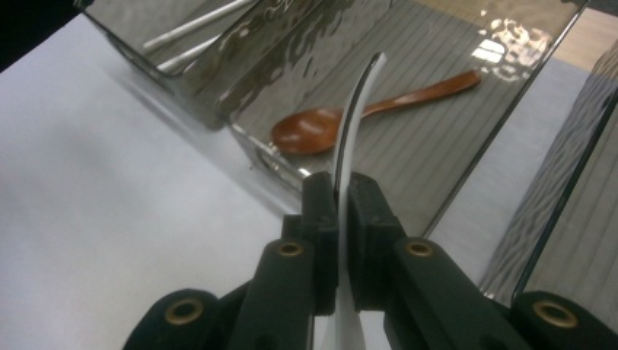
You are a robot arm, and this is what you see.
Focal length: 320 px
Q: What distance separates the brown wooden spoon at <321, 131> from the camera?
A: Depth: 0.252 m.
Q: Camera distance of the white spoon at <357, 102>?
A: I'd say 0.111 m.
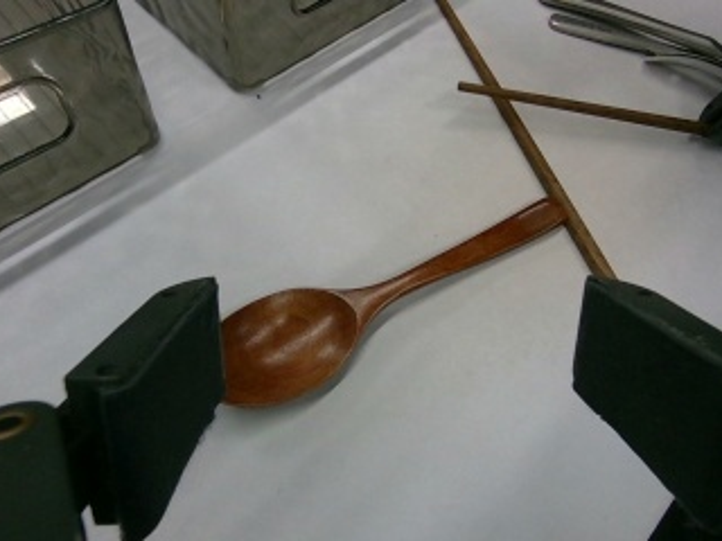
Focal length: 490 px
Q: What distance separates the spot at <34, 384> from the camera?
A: Depth: 0.182 m.
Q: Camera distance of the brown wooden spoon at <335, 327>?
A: I'd say 0.192 m.
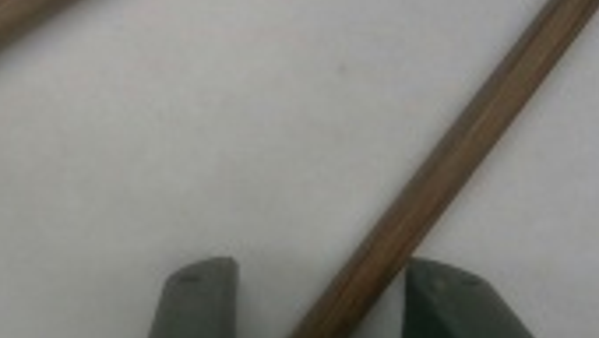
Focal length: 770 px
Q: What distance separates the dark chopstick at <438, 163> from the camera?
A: Depth: 0.109 m.
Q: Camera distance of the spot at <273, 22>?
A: I'd say 0.110 m.
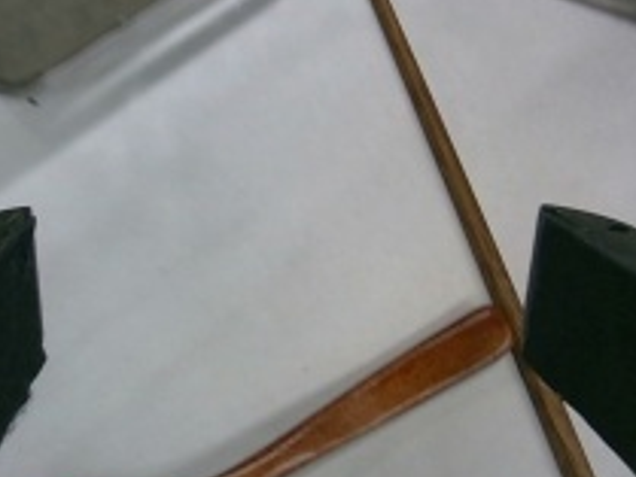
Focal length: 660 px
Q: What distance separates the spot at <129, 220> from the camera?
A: Depth: 0.194 m.
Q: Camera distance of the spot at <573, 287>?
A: I'd say 0.093 m.
